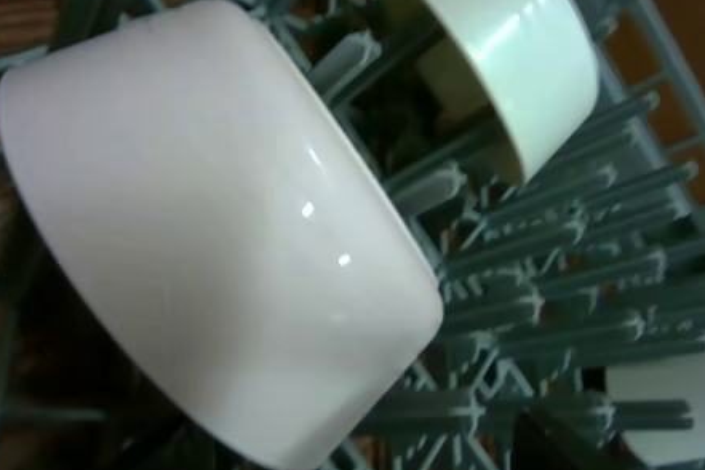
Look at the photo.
Question: Advance the TCP 30 centimeters along its approach direction: would it remain short of the small white bowl at (513, 61)? Write 1 for yes and 0 for no.
Answer: 0

Question: I need to point straight at the small white bowl at (513, 61). How much left/right, how much up/down? (in centimeters)
Answer: 5.5 right / 5.3 up

Question: need to line up on the white cup at (232, 245), how much each way
(in centimeters)
Answer: 2.1 left / 3.6 up

